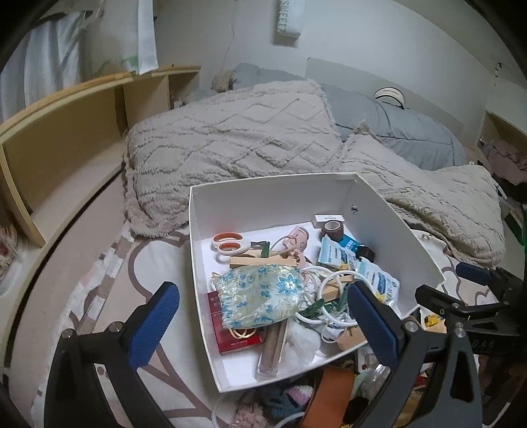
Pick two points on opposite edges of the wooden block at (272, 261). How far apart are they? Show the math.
Physical size ≈ 9.6 cm
Opposite edges: (230, 262), (296, 261)
Size in pixels = √((296 − 230)² + (262 − 261)²) = 66 px
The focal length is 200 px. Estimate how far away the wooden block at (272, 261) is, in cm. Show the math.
Distance from the camera = focal length × physical size / size in pixels = 200 × 9.6 / 66 = 29.1 cm
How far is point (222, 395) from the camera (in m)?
0.17
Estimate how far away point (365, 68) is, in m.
0.71
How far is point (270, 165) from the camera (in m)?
0.48
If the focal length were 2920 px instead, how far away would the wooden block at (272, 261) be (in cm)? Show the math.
Distance from the camera = focal length × physical size / size in pixels = 2920 × 9.6 / 66 = 424.7 cm
